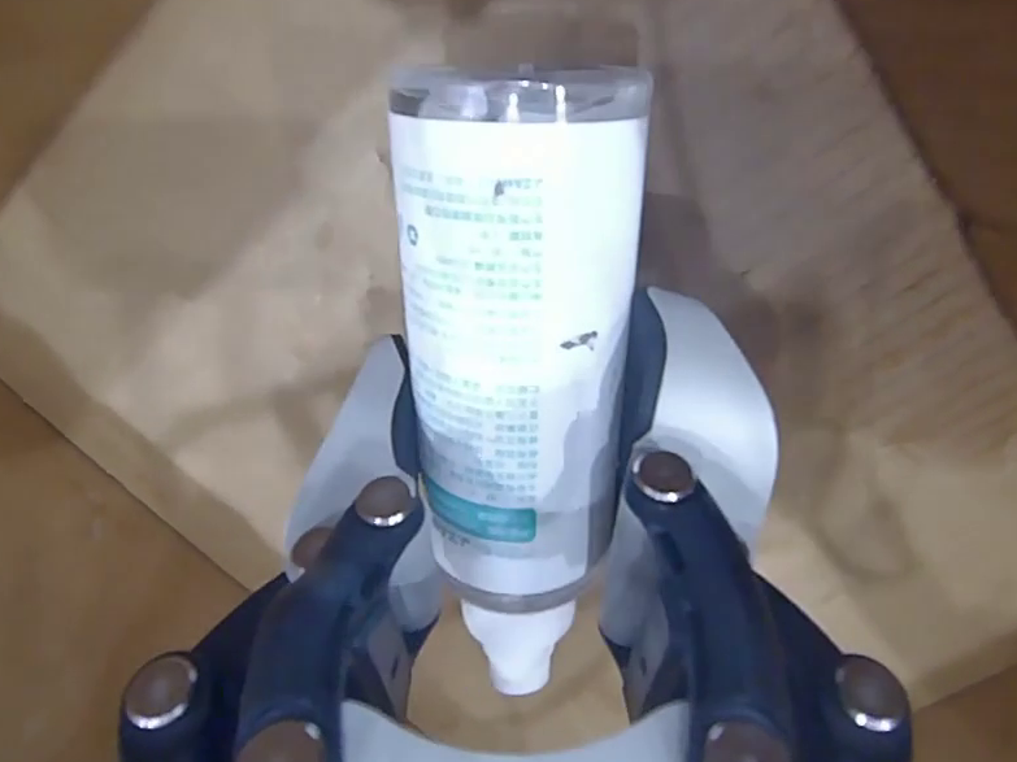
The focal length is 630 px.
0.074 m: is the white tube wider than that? no
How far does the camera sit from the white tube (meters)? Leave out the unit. 0.089
